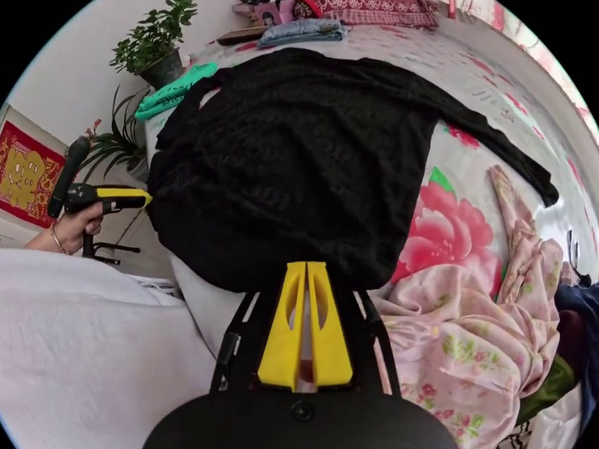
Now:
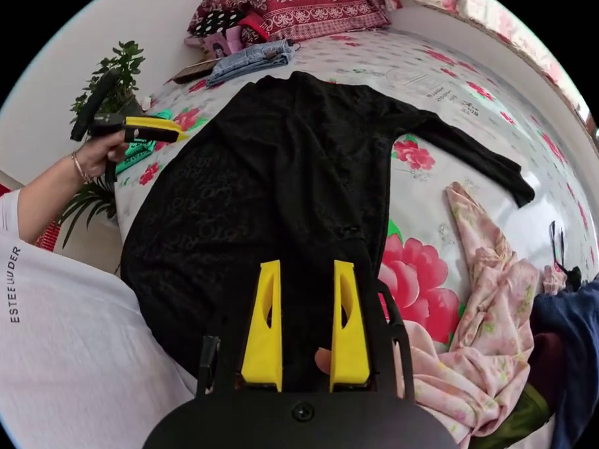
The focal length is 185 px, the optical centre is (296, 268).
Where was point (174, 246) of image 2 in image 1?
[220, 171]
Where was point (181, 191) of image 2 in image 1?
[231, 125]
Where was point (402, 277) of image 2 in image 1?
[458, 230]
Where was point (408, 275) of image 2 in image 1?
[463, 230]
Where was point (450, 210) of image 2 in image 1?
[493, 186]
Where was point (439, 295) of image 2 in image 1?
[487, 253]
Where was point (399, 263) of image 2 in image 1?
[455, 217]
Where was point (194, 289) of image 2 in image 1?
[242, 212]
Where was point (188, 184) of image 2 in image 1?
[241, 120]
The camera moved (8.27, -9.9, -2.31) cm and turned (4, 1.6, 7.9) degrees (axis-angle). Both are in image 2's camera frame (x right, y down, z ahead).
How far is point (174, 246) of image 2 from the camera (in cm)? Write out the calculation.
Match in image 1: (220, 171)
Lens distortion: too large to triangulate
Estimated depth ≈ 35.4 cm
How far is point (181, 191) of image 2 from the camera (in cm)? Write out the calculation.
Match in image 1: (231, 125)
Lens distortion: too large to triangulate
Estimated depth ≈ 39.5 cm
